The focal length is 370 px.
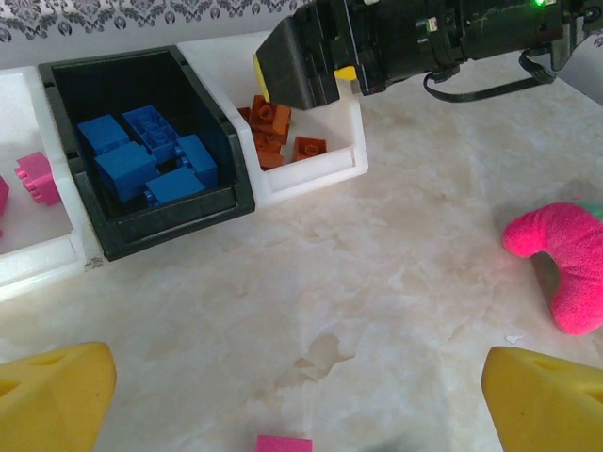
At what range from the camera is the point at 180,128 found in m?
0.374

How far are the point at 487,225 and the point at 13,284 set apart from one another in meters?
0.406

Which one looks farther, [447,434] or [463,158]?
[463,158]

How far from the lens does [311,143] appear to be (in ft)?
1.241

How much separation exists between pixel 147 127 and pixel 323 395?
290 millimetres

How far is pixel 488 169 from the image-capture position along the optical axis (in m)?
0.428

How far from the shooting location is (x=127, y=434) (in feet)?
0.747

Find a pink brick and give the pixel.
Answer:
(283,443)

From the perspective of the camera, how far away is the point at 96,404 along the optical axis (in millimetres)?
87

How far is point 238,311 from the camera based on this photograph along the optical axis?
0.286m

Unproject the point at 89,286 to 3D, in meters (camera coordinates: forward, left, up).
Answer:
(0.282, 0.158, -0.044)

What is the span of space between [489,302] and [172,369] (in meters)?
0.263

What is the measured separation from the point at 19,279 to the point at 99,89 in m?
0.188

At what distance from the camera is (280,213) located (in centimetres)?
35.0

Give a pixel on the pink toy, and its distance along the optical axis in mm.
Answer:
(565, 254), 299 mm

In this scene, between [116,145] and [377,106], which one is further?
[377,106]

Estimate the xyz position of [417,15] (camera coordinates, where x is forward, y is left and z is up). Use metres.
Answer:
(0.221, -0.074, 0.129)

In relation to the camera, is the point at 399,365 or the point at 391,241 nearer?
the point at 399,365

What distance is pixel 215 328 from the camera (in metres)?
0.276
